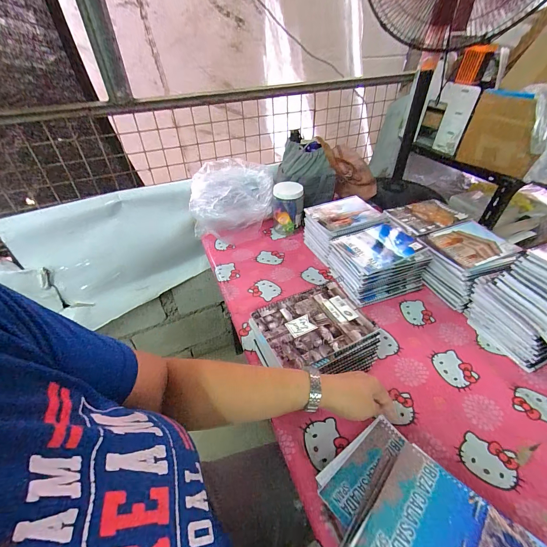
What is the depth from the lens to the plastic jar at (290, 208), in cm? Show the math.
Edge pixels: (288, 181), (287, 235)
True size across the view ≈ 18.5 cm
Size in the image = √((288 - 287)² + (235 - 181)²) = 54 px
Focal length ≈ 280 px
Depth = focal length × true size / size in the image = 280 × 18.5 / 54 = 95.9 cm
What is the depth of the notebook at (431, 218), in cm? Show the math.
Edge pixels: (384, 211), (468, 219)
True size across the view ≈ 24.9 cm
Size in the image = √((468 - 384)² + (219 - 211)²) = 84 px
Depth = focal length × true size / size in the image = 280 × 24.9 / 84 = 83.0 cm
